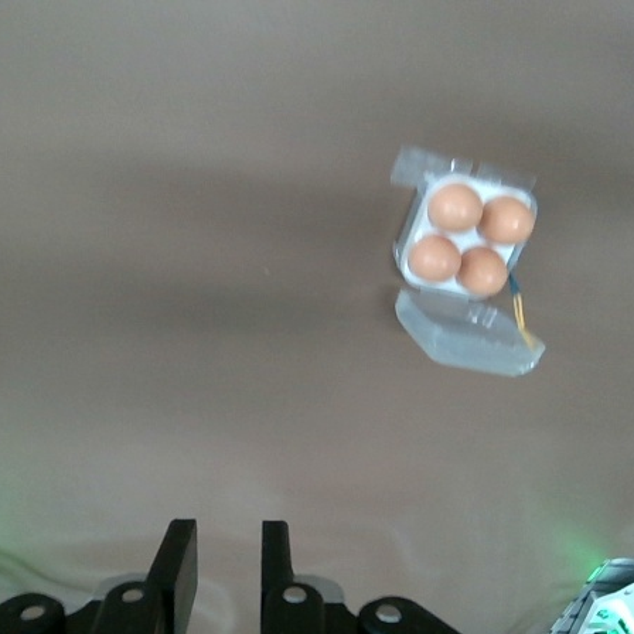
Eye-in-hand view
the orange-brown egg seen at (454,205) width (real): 4.5 centimeters
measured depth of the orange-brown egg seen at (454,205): 45.1 centimeters
